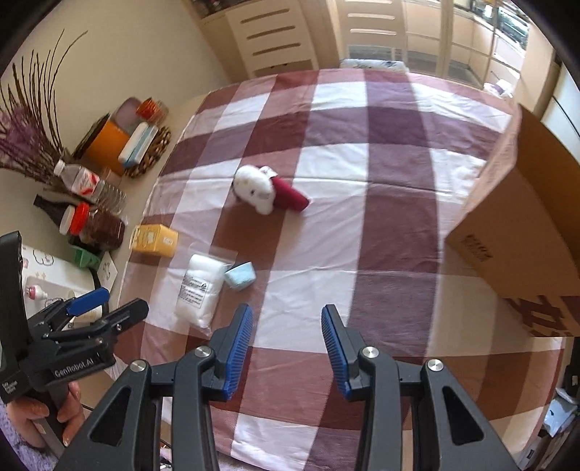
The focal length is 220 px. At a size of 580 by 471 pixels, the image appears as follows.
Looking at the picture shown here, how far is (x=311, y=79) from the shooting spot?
398mm

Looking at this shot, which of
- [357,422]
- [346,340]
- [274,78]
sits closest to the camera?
[346,340]

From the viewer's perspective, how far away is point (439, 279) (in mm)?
225

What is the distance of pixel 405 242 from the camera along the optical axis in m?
0.251

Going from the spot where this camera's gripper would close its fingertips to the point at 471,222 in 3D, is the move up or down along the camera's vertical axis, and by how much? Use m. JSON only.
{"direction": "up", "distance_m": 0.066}

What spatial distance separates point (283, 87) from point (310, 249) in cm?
39.6

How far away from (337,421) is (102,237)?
0.535 m

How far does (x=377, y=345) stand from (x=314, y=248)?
5.70 inches

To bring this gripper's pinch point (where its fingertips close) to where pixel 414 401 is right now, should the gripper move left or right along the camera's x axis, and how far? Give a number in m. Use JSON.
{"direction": "right", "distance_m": 0.047}

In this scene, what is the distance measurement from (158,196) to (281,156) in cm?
27.3

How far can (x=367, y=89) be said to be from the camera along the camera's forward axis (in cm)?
34.7

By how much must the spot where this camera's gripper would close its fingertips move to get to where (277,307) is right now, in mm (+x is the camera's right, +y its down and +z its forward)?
(-11, 35, 143)

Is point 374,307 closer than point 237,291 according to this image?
Yes

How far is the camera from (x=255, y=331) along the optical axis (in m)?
0.270

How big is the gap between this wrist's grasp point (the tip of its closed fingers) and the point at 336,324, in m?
0.040

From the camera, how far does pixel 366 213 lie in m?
0.276

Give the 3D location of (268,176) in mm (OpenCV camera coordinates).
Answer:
(-23, -98, 284)

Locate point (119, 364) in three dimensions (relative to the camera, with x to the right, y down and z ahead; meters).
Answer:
(-0.342, 0.235, 0.317)

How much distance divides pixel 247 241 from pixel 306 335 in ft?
0.494

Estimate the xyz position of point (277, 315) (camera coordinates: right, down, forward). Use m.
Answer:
(-0.010, 0.080, 0.270)

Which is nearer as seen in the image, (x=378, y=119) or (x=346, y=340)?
(x=346, y=340)

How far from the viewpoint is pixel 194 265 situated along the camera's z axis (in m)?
0.296

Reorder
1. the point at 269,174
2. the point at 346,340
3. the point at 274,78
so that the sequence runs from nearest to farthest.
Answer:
the point at 346,340, the point at 269,174, the point at 274,78

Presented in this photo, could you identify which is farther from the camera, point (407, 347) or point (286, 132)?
point (286, 132)

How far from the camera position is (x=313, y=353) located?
9.58 inches

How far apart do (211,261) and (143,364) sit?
24.0 centimetres

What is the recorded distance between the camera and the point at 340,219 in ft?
0.931
